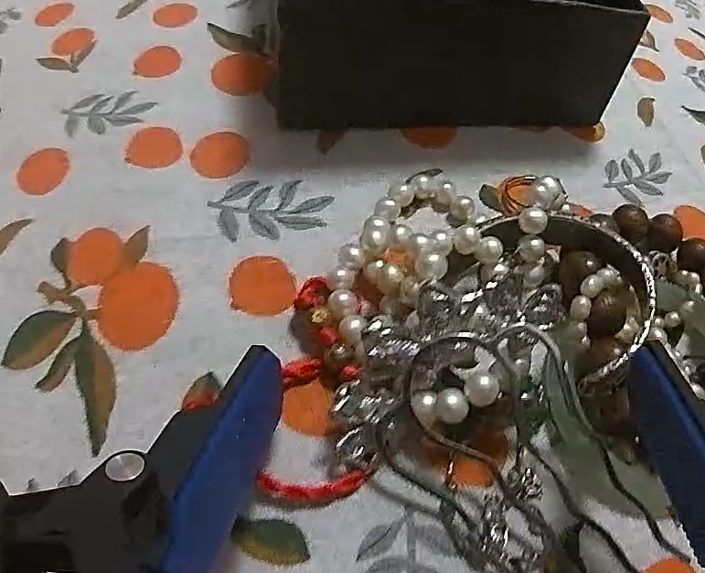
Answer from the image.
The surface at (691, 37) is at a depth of 266 millimetres.
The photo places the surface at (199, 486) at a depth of 86 millimetres.
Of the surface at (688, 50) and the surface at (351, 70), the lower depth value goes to the surface at (351, 70).
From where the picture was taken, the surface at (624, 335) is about 131 millimetres away.
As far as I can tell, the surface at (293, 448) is 134 millimetres from the camera.
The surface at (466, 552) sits 122 millimetres from the camera.
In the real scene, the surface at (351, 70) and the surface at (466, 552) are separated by 142 millimetres, point to point.
